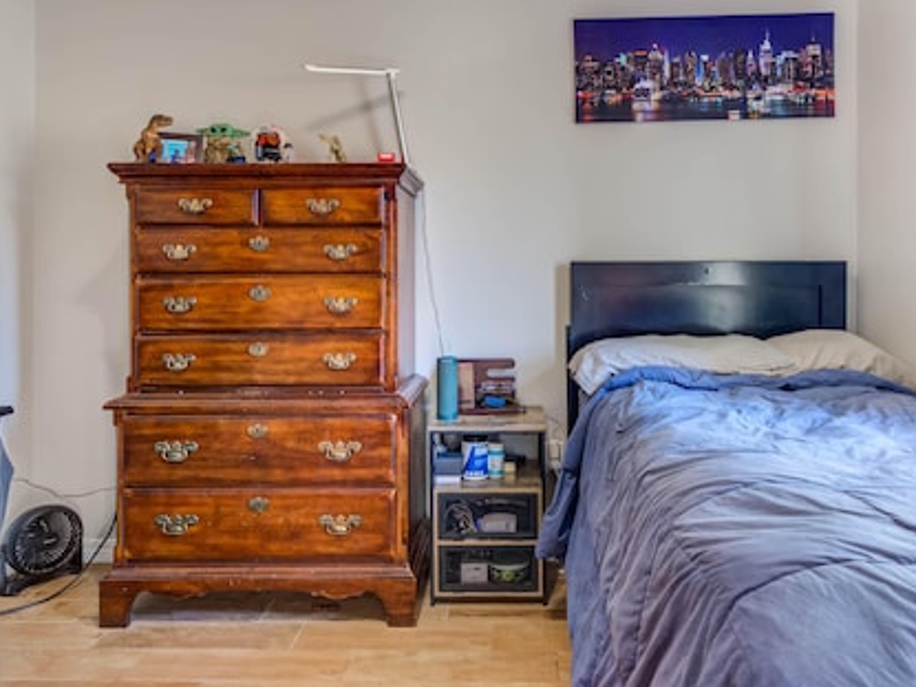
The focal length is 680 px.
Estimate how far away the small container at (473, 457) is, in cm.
234.4
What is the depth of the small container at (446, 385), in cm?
245.3
